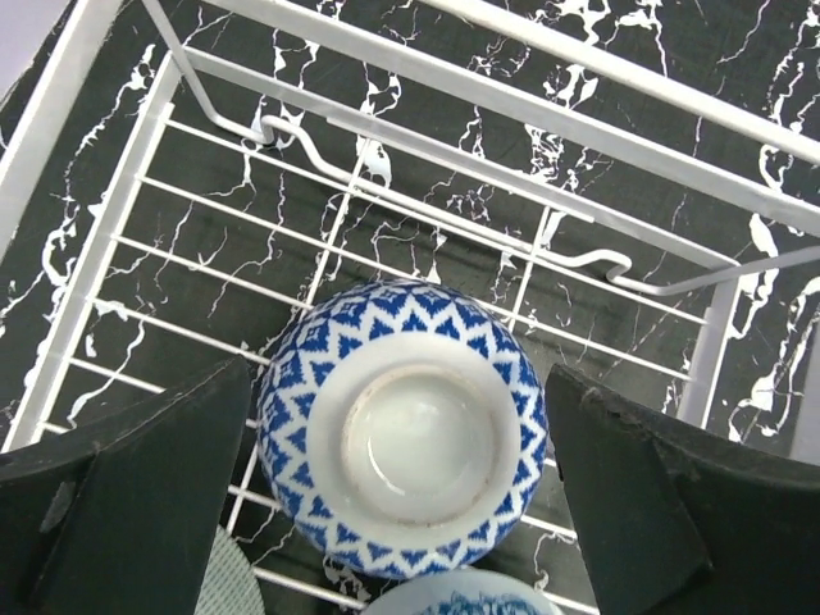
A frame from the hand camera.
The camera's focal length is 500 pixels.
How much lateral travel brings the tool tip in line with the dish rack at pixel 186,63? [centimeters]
8.8 centimeters to the left
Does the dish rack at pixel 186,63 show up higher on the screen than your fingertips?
yes
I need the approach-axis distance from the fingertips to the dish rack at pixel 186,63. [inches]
5.1 inches
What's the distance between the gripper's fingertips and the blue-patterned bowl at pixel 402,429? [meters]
0.017 meters
